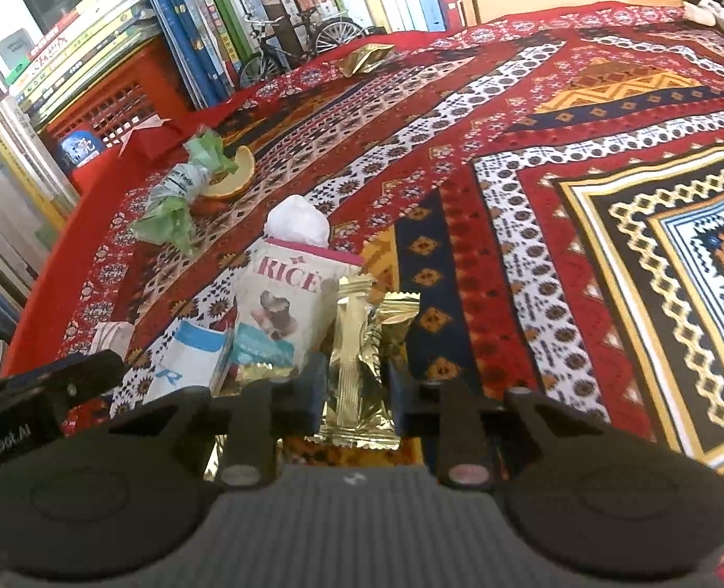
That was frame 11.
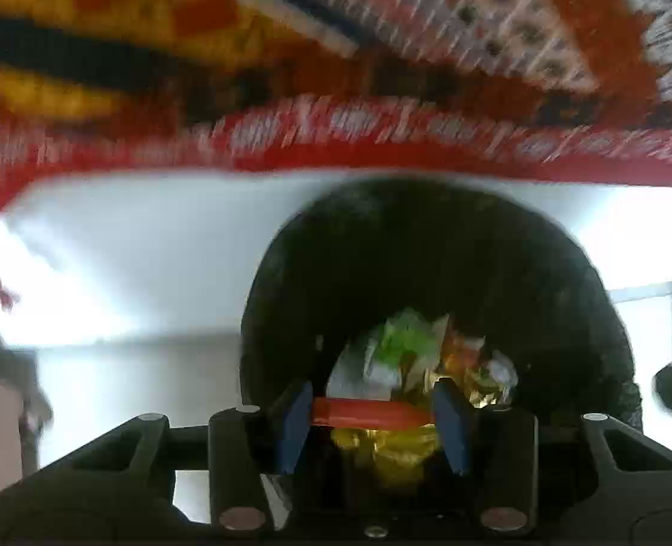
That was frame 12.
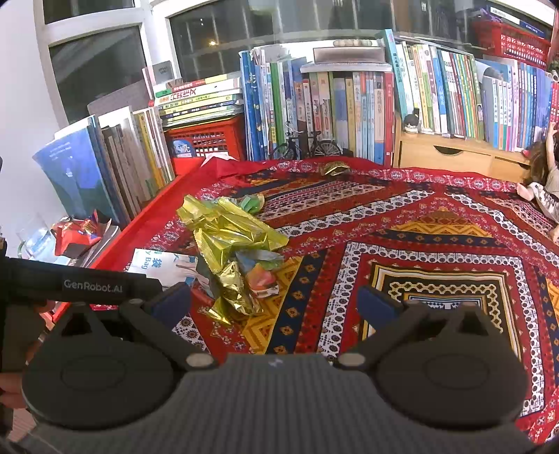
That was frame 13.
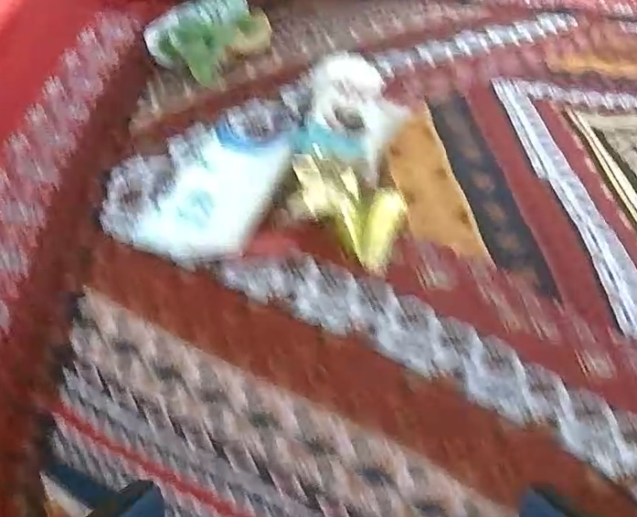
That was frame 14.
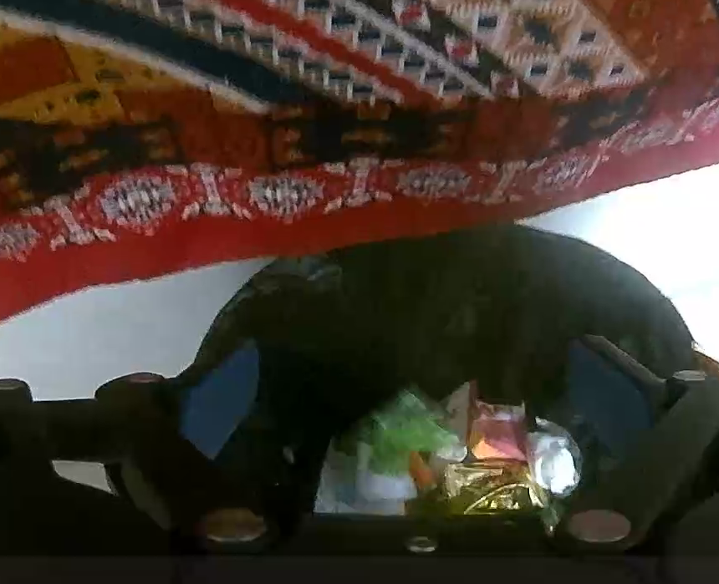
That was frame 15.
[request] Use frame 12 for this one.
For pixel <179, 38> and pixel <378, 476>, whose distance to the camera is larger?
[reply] pixel <378, 476>
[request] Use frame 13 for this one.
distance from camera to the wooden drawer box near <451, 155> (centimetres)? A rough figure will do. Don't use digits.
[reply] forty-nine centimetres
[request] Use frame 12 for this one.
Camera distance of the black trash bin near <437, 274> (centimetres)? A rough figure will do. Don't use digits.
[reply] forty-one centimetres
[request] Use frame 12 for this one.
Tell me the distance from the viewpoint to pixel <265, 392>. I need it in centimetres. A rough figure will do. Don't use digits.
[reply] twenty-nine centimetres
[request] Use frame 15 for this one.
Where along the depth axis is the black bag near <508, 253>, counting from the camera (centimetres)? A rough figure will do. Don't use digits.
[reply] thirty-three centimetres
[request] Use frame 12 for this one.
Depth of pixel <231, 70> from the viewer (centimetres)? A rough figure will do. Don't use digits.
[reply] eighteen centimetres
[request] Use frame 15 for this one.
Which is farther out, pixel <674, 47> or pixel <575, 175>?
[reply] pixel <575, 175>
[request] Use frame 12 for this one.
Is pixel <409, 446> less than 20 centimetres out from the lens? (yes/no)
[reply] no
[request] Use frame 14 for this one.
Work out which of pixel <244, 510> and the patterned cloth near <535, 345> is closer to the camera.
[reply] pixel <244, 510>
